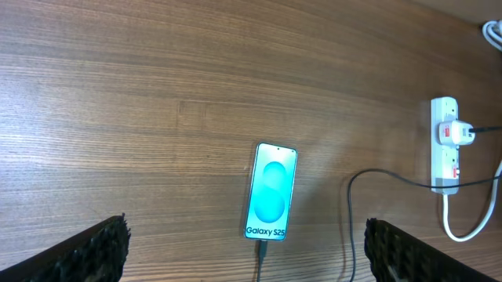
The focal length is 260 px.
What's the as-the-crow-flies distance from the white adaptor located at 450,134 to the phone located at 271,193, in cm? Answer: Looks like 39.1 centimeters.
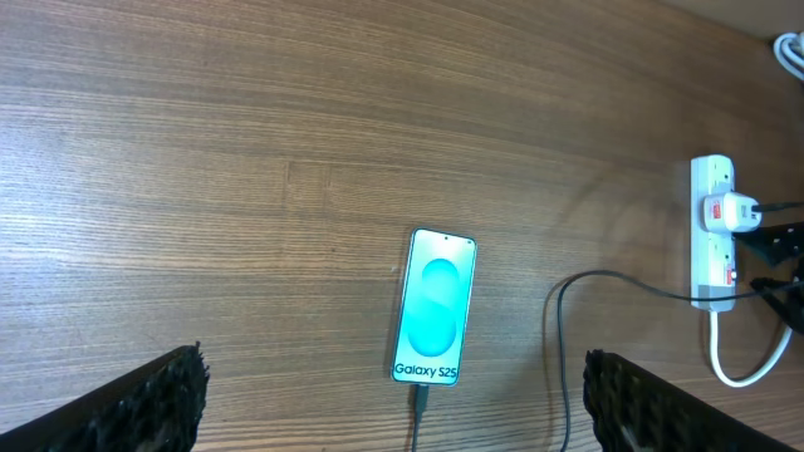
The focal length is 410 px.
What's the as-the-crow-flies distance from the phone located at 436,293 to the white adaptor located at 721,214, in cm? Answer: Looks like 38.6 centimeters.
